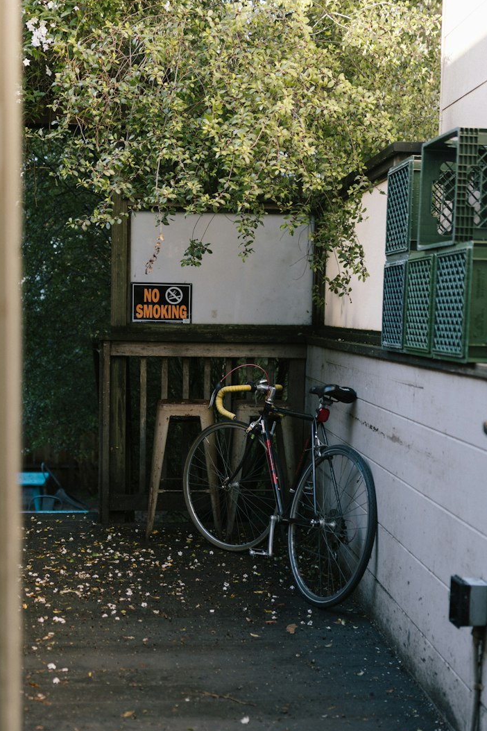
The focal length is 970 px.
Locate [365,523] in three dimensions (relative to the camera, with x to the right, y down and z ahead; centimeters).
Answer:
(55, 71, 431)

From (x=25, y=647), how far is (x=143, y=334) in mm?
2565

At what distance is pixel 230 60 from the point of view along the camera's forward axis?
4.99 meters

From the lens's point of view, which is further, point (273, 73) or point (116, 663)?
point (273, 73)

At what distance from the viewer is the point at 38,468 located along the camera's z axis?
12.8 m

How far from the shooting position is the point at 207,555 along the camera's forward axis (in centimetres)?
519

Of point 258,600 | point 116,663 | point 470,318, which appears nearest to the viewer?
point 470,318

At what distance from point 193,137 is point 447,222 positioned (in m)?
1.97

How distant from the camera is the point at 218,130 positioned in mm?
4792

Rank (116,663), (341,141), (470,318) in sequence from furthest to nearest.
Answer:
(341,141) → (116,663) → (470,318)

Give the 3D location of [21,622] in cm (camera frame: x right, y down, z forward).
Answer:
(-92, 106, 392)

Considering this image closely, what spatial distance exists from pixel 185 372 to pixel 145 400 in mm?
309

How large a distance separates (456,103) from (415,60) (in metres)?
2.71

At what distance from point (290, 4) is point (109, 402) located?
251cm

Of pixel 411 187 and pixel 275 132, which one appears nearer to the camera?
pixel 411 187

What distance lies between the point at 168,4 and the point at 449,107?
69.4 inches

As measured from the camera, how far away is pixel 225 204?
5261 millimetres

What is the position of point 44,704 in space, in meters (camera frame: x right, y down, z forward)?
(-0.66, 1.12, 3.12)

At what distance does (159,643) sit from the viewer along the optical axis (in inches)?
148

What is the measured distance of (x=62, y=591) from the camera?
4.46 meters

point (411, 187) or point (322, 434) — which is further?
point (322, 434)

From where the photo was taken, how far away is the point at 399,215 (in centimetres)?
376

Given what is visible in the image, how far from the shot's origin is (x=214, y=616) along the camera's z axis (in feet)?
13.6
